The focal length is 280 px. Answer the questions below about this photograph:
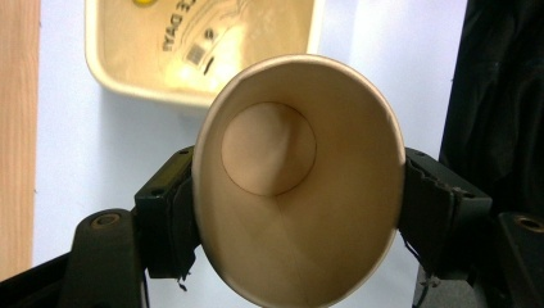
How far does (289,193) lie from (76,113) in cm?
31.6

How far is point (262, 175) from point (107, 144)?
272 millimetres

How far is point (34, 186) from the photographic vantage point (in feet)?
1.132

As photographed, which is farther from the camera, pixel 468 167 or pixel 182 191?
pixel 468 167

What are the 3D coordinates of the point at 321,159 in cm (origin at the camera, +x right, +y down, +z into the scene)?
(2.6, 0.3, 14.5)

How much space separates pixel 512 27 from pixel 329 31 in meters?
0.219

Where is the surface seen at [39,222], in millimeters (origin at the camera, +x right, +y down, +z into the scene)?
(-294, 88, 349)

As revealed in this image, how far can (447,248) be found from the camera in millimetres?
69

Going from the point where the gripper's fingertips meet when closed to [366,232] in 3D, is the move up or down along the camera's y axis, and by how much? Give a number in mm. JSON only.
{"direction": "down", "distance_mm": 19}

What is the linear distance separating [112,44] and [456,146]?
1.317 ft

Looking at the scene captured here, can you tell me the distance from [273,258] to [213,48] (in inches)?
10.83

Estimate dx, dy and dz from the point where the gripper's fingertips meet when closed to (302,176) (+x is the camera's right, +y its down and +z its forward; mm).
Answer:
(7, 6, 46)

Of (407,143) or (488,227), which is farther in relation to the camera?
(407,143)

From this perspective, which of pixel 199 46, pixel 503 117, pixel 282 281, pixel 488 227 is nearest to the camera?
pixel 488 227

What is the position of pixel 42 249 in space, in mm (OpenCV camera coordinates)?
(-291, 123, 353)

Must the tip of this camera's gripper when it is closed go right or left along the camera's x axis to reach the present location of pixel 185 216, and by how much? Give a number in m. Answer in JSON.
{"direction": "left", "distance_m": 0.034}

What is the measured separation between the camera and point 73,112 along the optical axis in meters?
0.338

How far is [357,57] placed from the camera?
1.109 feet

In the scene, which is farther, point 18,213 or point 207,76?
point 18,213

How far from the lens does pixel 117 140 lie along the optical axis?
34.2 cm

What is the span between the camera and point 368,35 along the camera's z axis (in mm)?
336

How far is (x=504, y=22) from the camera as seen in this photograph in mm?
336

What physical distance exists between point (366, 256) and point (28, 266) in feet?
1.469

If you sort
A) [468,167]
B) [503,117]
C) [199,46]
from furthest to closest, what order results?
[468,167]
[503,117]
[199,46]

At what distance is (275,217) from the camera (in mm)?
132

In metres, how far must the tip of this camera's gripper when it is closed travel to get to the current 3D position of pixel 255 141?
0.044

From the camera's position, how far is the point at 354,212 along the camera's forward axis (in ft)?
0.323
